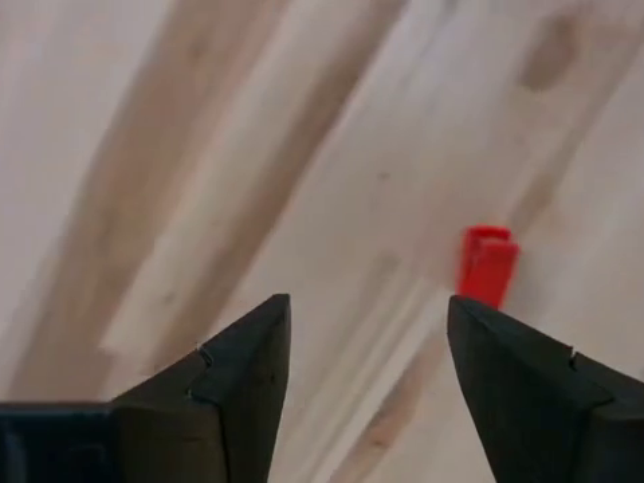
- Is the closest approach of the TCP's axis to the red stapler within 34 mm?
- no
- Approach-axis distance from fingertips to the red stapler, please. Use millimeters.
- ~75 mm
